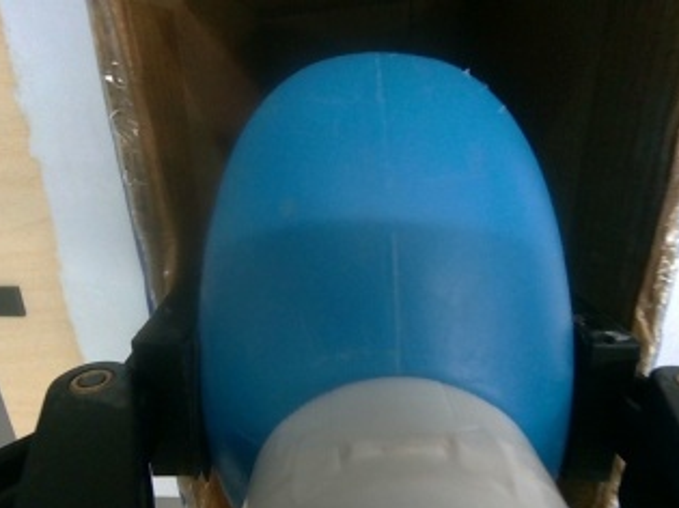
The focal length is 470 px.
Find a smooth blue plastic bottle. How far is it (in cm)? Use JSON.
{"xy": [386, 270], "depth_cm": 6.7}
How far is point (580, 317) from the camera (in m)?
0.079
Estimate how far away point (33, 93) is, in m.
0.245
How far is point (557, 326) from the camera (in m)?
0.072
